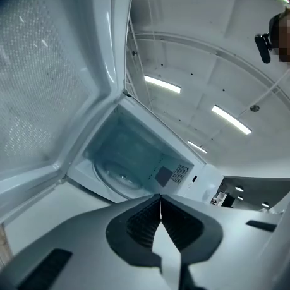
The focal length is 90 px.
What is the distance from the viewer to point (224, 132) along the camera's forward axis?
9.220ft

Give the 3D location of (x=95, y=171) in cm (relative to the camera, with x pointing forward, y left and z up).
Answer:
(23.3, 13.0, -6.9)

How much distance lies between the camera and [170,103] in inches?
145.20

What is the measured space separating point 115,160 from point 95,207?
275mm

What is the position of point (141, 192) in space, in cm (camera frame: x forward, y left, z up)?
(30.2, 1.6, -16.1)

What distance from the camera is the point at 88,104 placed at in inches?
5.37

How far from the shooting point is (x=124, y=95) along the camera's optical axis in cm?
20.3

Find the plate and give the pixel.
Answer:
[115,173]

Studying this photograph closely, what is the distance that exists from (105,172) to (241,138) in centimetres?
405.6

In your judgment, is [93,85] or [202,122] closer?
[93,85]

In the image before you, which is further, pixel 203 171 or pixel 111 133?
pixel 111 133

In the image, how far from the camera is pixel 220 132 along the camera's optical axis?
2935 millimetres

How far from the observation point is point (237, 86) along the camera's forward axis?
1.45m

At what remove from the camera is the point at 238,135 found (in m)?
2.40

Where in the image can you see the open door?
[22, 110]

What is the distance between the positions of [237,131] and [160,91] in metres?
3.20

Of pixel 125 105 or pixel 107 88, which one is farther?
pixel 125 105

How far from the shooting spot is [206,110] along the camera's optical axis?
2.77m

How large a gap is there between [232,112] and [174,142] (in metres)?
3.30
